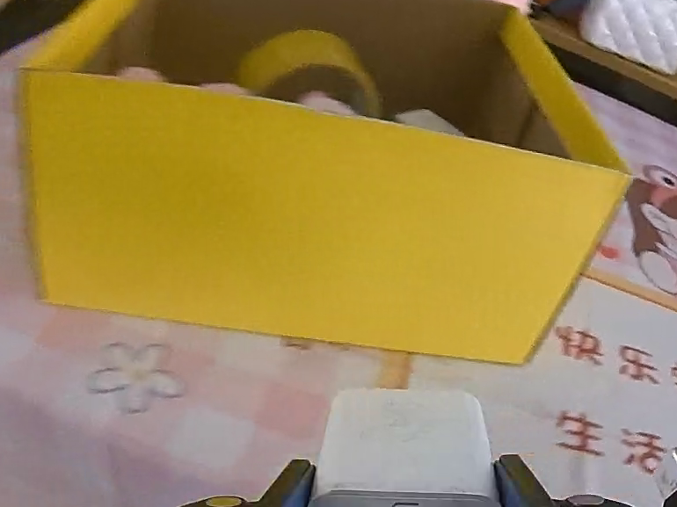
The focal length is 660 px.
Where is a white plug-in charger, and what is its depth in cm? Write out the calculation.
Pixel: (405, 503)
Edge pixels: (313, 488), (495, 492)
Apparent size = sqrt((495 - 313)**2 + (492 - 488)**2) = 182 px
True size ~ 3.6 cm
Distance = focal length * true size / apparent size = 660 * 3.6 / 182 = 13.1 cm
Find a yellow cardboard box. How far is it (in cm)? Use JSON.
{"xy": [171, 200], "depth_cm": 23.5}
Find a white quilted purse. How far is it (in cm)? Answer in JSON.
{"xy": [635, 22], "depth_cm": 64.1}
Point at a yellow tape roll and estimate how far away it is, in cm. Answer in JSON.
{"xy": [298, 61], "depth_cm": 31.5}
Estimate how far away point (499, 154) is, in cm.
23.5
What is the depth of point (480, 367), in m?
0.32
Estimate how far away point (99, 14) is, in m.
0.25
